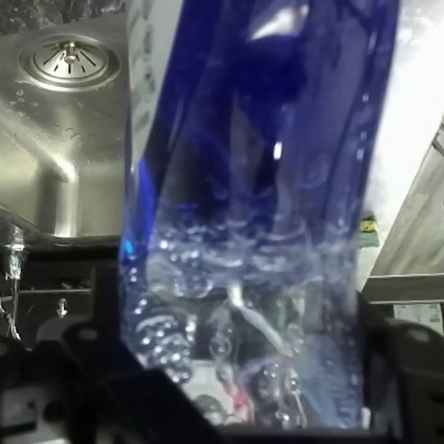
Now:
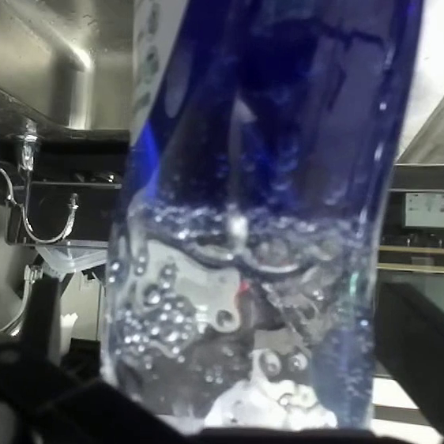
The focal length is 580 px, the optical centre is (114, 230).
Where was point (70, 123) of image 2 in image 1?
[56, 231]
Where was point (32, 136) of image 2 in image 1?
[19, 245]
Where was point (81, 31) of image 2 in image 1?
[65, 144]
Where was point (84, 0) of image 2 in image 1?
[67, 114]
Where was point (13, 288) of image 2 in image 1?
hidden
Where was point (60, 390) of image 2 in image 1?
on the gripper
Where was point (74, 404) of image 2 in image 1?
on the gripper
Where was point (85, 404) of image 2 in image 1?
on the gripper
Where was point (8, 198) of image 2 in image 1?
out of view
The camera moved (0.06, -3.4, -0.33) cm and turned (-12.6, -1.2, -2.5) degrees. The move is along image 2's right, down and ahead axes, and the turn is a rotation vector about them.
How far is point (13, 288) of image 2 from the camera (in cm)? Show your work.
Same point in image 1: hidden, so can't triangulate
Depth by eye ≈ 101.8 cm
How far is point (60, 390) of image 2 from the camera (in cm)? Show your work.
Same point in image 1: it moves with the camera, so can't triangulate
Depth by eye ≈ 9.9 cm
